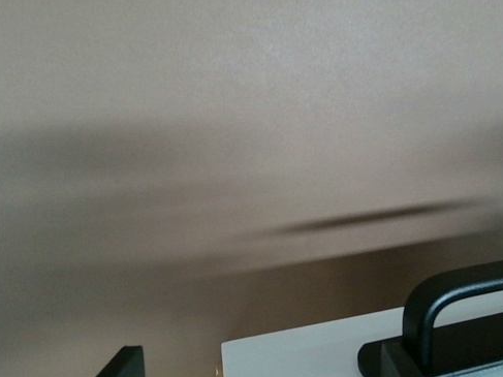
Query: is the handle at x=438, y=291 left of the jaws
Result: no
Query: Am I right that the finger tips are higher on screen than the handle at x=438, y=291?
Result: no
